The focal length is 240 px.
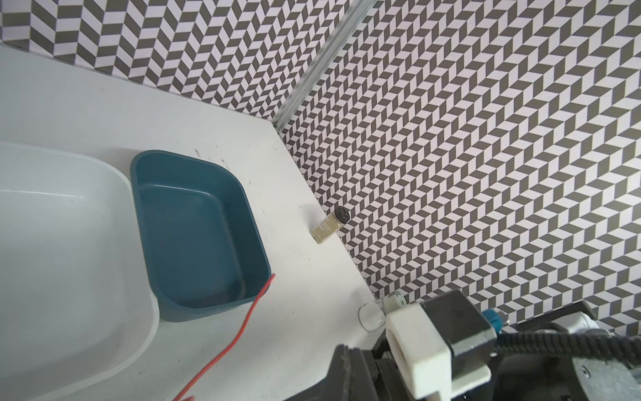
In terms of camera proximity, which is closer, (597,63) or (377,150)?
(597,63)

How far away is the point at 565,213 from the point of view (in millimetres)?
461

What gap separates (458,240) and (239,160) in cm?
59.3

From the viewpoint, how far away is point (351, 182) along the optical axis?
0.75 m

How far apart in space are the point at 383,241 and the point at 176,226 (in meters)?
0.52

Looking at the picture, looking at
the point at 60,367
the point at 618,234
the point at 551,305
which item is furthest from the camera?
the point at 551,305

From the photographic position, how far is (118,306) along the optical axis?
314 mm

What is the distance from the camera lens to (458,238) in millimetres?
585

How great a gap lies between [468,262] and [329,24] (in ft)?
2.30

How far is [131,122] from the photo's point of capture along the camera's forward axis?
509 mm

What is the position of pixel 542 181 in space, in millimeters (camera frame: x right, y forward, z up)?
(481, 483, 41)

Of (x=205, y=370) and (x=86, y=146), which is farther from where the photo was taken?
(x=86, y=146)

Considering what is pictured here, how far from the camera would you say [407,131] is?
2.128 feet

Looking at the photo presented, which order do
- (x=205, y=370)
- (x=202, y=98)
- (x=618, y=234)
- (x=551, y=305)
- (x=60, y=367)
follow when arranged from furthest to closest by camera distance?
(x=202, y=98) > (x=551, y=305) > (x=618, y=234) > (x=205, y=370) > (x=60, y=367)

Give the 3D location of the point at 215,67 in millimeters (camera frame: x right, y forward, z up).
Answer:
(-246, 635, 293)

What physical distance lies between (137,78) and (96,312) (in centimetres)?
46.4

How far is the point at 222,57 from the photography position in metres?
0.63

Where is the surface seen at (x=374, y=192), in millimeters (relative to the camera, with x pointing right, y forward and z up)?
(170, 712, 17)

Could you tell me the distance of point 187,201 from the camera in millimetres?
472

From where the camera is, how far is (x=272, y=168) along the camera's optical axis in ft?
2.38

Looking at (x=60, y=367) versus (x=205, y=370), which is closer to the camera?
(x=60, y=367)

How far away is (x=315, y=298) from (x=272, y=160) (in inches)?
15.89

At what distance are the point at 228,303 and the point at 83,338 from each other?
147 mm
